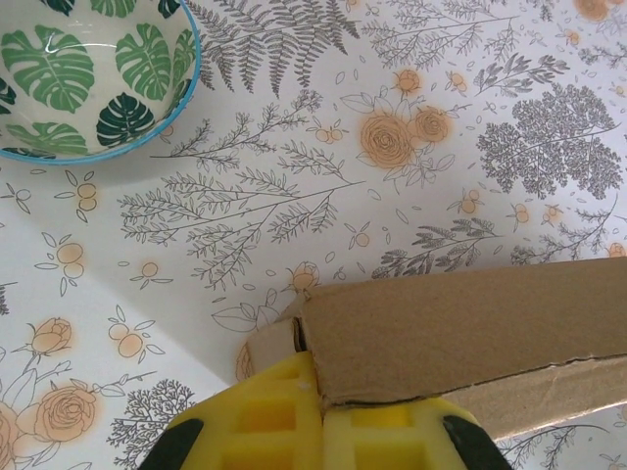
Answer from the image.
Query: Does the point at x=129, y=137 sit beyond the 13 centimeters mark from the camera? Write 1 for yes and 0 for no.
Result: 1
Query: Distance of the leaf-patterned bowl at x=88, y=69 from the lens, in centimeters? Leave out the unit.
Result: 22.4
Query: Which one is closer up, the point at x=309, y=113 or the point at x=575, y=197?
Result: point at x=309, y=113
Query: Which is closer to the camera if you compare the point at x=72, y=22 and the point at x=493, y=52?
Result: point at x=72, y=22
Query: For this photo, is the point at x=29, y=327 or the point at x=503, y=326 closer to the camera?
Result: point at x=503, y=326
